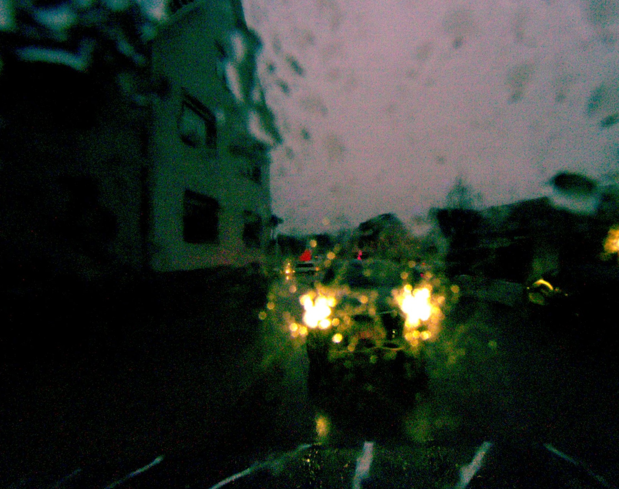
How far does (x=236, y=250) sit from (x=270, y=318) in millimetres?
3445

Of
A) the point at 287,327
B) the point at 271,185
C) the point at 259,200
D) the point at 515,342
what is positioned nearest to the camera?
the point at 515,342

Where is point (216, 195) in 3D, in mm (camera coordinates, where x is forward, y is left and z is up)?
(12133, 2896, 1538)

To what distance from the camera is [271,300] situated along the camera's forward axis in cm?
1571

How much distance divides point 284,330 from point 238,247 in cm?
531

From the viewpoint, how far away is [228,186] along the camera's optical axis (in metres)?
13.0

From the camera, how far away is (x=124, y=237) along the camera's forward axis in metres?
9.29

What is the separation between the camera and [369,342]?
181 inches

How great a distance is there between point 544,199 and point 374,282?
158 ft

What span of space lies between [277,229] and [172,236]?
22.6ft

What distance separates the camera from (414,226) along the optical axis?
72.6m

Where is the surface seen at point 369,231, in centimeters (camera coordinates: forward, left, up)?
(7359, -1314, 263)

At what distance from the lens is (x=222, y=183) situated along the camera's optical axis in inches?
496

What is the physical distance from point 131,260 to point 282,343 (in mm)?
4321

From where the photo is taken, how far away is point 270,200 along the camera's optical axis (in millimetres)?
17208

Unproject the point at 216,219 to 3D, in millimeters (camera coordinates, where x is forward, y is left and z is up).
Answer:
(12066, 2875, 746)

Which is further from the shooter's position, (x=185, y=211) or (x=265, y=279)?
(x=265, y=279)

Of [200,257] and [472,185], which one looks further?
[472,185]

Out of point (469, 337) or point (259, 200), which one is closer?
point (469, 337)

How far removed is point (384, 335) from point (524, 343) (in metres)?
3.85

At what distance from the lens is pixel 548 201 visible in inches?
1693

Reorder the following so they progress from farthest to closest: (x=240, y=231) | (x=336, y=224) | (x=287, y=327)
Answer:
(x=336, y=224)
(x=240, y=231)
(x=287, y=327)

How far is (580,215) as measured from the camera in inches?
1387
